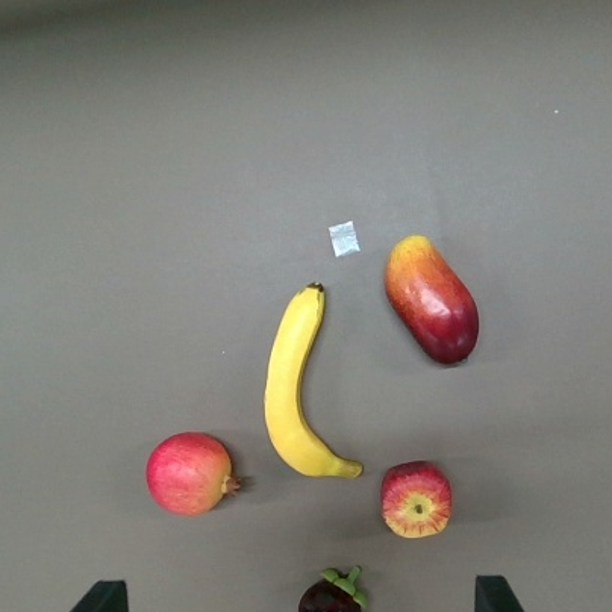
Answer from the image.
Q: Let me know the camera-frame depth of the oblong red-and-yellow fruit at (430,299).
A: Its depth is about 20.1 inches.
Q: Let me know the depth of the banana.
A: Its depth is about 21.8 inches.
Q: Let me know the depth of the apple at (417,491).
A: Its depth is about 20.5 inches.
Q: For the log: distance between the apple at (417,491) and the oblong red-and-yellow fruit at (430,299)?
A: About 6.7 inches.
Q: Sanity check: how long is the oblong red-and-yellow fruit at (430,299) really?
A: It's about 4.6 inches long.
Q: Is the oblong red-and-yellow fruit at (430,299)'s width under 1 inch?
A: No.
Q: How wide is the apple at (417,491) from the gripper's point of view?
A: Something like 2.4 inches.
